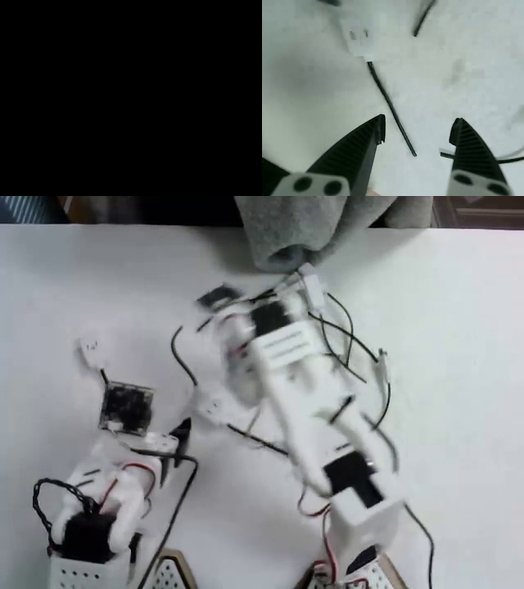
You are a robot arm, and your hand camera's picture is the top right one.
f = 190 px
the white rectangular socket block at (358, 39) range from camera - 18.2 centimeters.
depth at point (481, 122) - 21.5 centimeters.
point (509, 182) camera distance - 25.5 centimeters.
